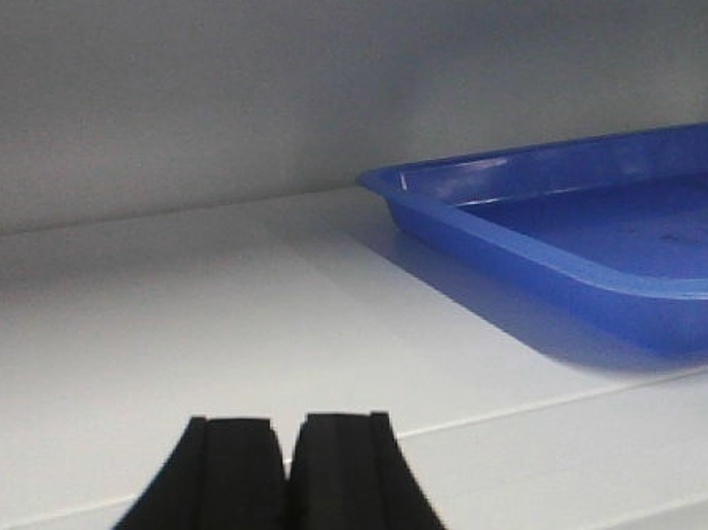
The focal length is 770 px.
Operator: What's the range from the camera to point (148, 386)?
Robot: about 27.0 cm
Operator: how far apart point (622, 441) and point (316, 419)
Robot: about 14.0 cm
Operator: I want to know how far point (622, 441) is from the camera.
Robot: about 22.3 cm
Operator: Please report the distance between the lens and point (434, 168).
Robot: about 47.9 cm
